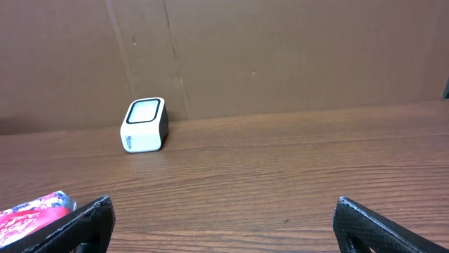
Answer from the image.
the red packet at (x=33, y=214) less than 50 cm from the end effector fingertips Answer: yep
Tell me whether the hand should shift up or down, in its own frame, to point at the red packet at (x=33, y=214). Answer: down
